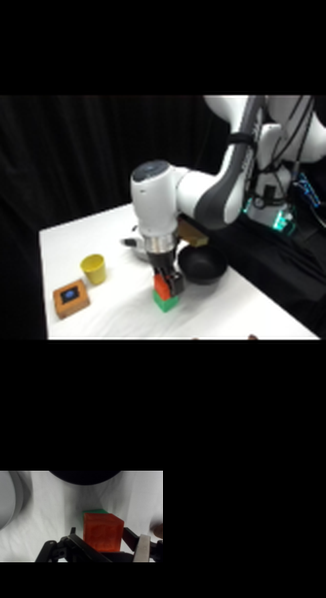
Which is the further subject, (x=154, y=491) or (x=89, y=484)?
(x=154, y=491)

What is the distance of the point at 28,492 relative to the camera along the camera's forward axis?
8.08 inches

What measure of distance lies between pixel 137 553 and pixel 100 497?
15.6cm

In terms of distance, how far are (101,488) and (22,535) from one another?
236mm

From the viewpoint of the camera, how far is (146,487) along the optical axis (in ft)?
0.686

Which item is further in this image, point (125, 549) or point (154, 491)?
point (125, 549)

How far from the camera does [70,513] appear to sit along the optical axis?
0.726ft

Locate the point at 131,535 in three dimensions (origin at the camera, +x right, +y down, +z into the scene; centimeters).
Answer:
(6.8, 2.4, 12.1)

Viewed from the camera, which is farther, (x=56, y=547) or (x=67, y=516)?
(x=67, y=516)

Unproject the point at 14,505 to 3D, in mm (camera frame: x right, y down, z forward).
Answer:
(-116, -22, 152)

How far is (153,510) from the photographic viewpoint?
224 millimetres

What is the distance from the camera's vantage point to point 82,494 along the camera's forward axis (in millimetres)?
210

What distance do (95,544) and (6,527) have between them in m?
0.235

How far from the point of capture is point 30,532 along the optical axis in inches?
9.16

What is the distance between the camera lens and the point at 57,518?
223 mm

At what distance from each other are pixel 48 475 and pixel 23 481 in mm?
58

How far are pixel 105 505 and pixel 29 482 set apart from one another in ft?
0.611

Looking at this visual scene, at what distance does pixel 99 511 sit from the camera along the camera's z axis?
206 mm

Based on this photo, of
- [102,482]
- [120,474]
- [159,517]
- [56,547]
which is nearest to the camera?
[56,547]

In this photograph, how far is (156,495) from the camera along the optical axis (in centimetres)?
21.5

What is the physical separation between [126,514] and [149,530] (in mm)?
81

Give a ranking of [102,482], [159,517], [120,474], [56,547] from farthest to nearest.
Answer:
[159,517] > [120,474] > [102,482] > [56,547]

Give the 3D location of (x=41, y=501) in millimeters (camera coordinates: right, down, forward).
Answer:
(-98, -39, 211)
